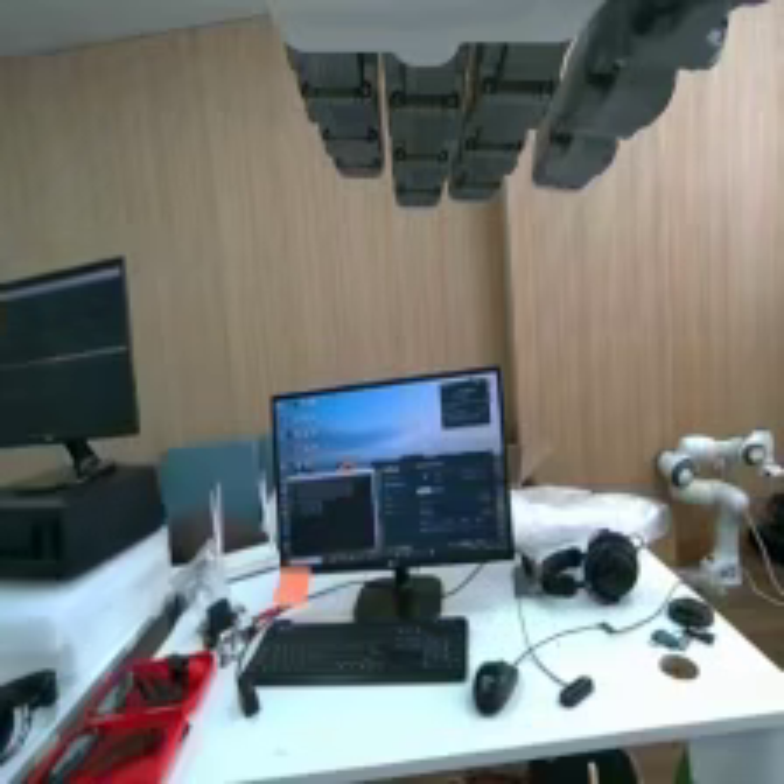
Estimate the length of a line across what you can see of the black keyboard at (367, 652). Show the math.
Physical span ≈ 43.2 cm
Opposite edges: (257, 652), (467, 652)
Apparent span = 467 − 257 = 210 px
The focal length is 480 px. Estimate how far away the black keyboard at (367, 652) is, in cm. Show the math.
Depth = focal length × physical span / apparent span = 480 × 43.2 / 210 = 98.7 cm
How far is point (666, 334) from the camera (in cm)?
250.6
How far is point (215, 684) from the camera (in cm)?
94.0
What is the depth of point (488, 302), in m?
2.55
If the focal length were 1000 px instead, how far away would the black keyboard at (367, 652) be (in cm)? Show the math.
Depth = focal length × physical span / apparent span = 1000 × 43.2 / 210 = 205.7 cm
